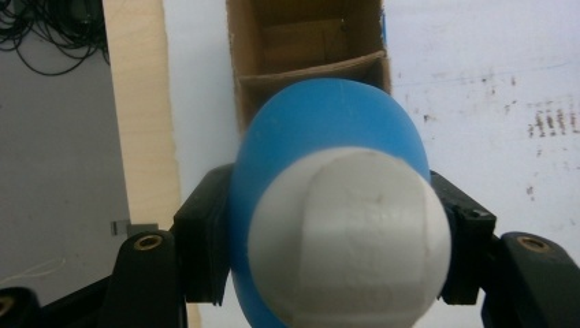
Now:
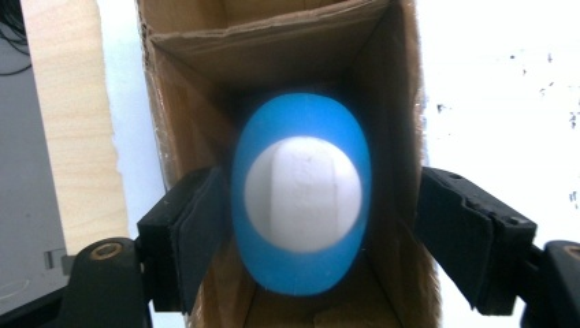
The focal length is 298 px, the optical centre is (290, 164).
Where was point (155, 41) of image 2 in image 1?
[240, 80]
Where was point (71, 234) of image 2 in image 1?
[135, 207]
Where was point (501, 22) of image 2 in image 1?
[475, 53]
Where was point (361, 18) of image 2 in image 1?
[359, 67]
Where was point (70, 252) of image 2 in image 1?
[133, 221]
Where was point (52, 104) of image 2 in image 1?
[126, 106]
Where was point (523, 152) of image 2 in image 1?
[491, 154]
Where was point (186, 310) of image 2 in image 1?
on the gripper
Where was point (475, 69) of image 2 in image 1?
[454, 88]
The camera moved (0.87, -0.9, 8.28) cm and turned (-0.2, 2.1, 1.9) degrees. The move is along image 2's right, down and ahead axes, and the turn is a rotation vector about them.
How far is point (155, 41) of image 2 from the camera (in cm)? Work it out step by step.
Match in image 1: (240, 80)
Lens distortion: small
With the camera's turn undone = (240, 80) rotated by (0.2, -2.1, -1.9) degrees = (226, 80)
Parallax in x = 226 − 155 = 71 px
Pixels from centre = 226 − 290 = -64 px
Depth = (focal length × move right − pixels from centre × move ahead) / parallax = (298 × 0.87 − (-64) × 8.28) / 71 = (259.26 − (-529.92)) / 71 = 789.18 / 71 = 11.1 cm
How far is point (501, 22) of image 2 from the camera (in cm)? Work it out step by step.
Match in image 1: (475, 53)
Lens distortion: small
With the camera's turn undone = (475, 53) rotated by (0.2, -2.1, -1.9) degrees = (457, 48)
Parallax in x = 457 − 501 = -44 px
Pixels from centre = 457 − 290 = 167 px
Depth = (focal length × move right − pixels from centre × move ahead) / parallax = (298 × 0.87 − 167 × 8.28) / (-44) = (259.26 − 1382.76) / (-44) = -1123.5 / (-44) = 25.5 cm
